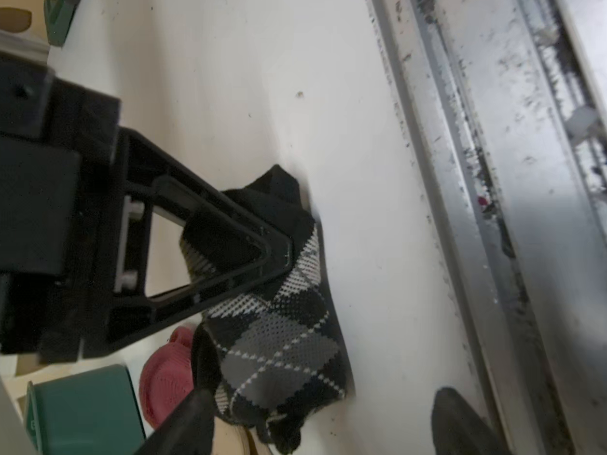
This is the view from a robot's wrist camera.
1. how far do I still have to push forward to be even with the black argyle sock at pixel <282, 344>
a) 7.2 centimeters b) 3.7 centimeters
b) 3.7 centimeters
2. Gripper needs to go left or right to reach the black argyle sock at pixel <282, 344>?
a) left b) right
a) left
